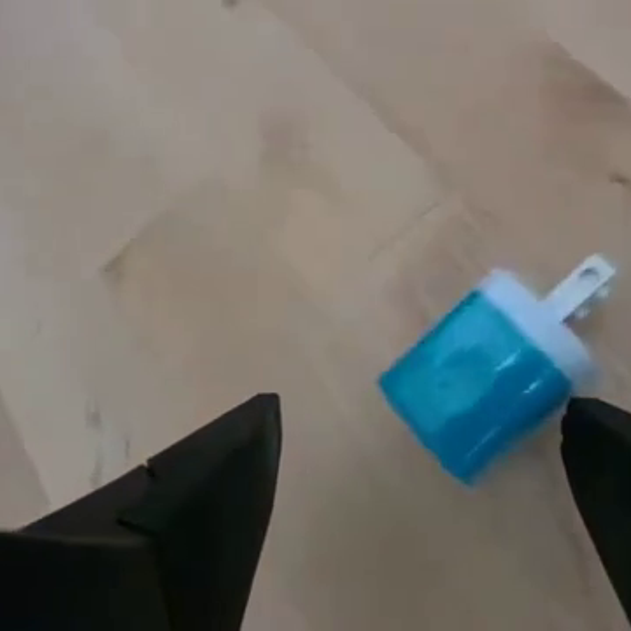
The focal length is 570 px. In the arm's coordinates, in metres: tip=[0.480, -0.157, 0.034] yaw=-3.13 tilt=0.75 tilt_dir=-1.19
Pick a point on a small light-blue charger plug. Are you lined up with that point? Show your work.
Small light-blue charger plug: at (470, 389)
Where the gripper would land if it went straight down: (420, 417)
Gap right in the image ≈ 0.011 m
Gap up in the image ≈ 0.002 m
Image right, in the arm's axes = (cos(yaw), sin(yaw)) = (cos(-3.13), sin(-3.13)) = (-1.000, -0.012)
Image up, in the arm's axes = (-sin(yaw), cos(yaw)) = (0.012, -1.000)
Move = gap right × image right + gap up × image up = 0.011 × (-1.000, -0.012) + 0.002 × (0.012, -1.000) = (-0.011, -0.002) m
Goal = tip + move = (0.480, -0.157) + (-0.011, -0.002) = (0.469, -0.159) m
Distance to move = √((-0.011)² + (-0.002)²) = 0.011 m
Lined up (within 0.02 m)? 0.011 < 0.02, so yes
